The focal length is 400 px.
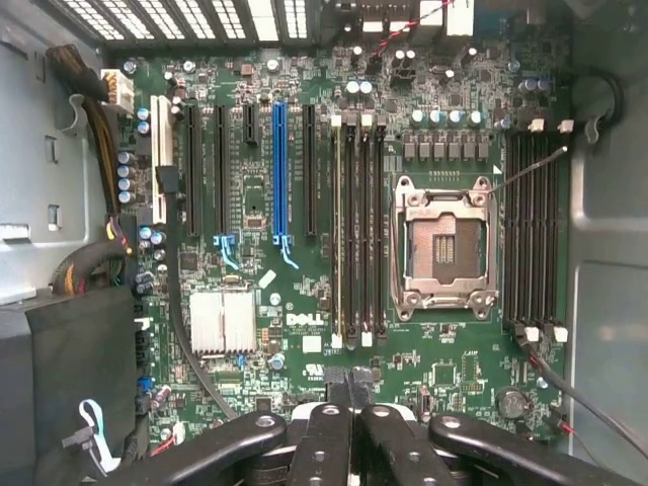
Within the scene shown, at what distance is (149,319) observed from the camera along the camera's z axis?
0.287m

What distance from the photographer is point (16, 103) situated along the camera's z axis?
19.7cm

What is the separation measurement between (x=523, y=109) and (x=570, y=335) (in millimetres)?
166

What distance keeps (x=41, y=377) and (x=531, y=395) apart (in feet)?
1.011

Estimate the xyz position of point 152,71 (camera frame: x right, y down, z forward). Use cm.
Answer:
(-12.0, -12.5, 27.9)

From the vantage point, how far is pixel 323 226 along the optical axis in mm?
285

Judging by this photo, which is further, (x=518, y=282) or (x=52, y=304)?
(x=518, y=282)

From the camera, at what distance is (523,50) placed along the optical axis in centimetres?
28.1

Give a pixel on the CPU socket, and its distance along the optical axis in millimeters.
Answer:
[446,238], 283 millimeters

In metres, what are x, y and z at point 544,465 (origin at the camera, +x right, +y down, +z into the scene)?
(0.047, 0.046, 0.083)

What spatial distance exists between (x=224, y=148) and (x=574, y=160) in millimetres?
248

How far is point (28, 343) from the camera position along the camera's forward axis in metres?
0.170

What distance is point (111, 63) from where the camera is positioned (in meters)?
0.277

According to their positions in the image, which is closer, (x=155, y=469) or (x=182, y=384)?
(x=155, y=469)

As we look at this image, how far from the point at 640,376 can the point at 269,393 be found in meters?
0.233

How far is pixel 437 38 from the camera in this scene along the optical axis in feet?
0.869

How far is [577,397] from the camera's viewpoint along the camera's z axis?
252mm

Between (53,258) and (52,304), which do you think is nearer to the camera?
(52,304)
